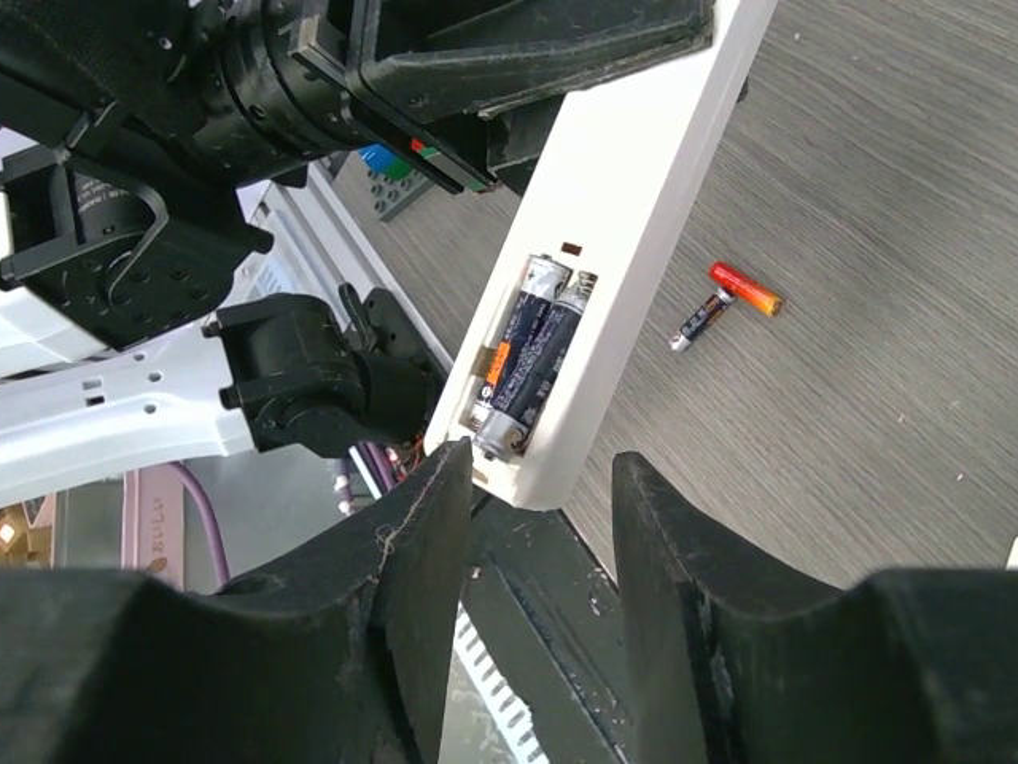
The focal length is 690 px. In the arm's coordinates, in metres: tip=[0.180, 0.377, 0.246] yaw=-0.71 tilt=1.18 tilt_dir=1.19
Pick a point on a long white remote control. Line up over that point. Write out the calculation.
Long white remote control: pixel (637, 191)
Going straight down, the gripper lands at: (571, 465)
Gap right in the image ≈ 0.021 m
Gap up in the image ≈ 0.060 m
Image right, in the arm's axes = (cos(yaw), sin(yaw)) = (cos(-0.71), sin(-0.71)) = (0.758, -0.652)
Image up, in the arm's axes = (-sin(yaw), cos(yaw)) = (0.652, 0.758)
Move = gap right · image right + gap up · image up = 0.021 · (0.758, -0.652) + 0.060 · (0.652, 0.758) = (0.055, 0.032) m
Goal = tip + move = (0.180, 0.377) + (0.055, 0.032) = (0.235, 0.409) m
Length of the move = √(0.055² + 0.032²) = 0.064 m
Lined up before the move (within 0.02 m)? 0.064 ≥ 0.02, so no
